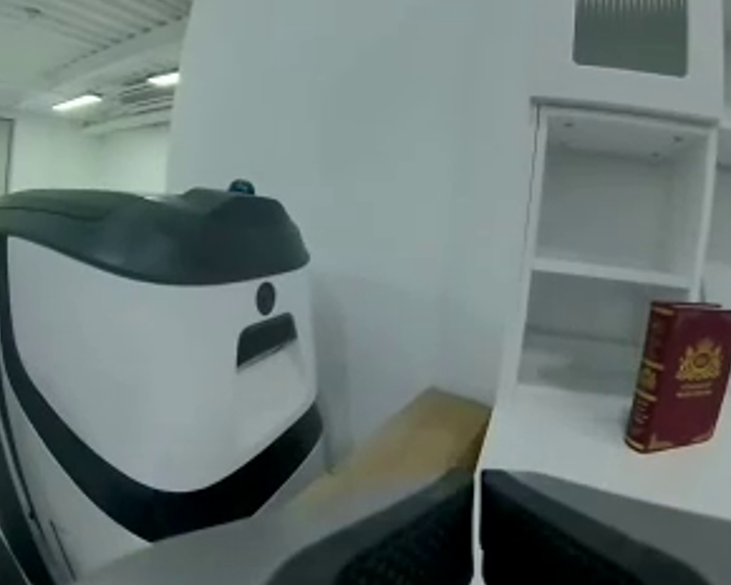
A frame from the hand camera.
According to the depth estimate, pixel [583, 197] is 69.7 centimeters from the camera.
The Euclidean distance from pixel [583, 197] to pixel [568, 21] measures 36.9 centimeters.
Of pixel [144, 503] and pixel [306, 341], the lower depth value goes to pixel [144, 503].
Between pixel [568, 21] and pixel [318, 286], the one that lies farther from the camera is pixel [318, 286].
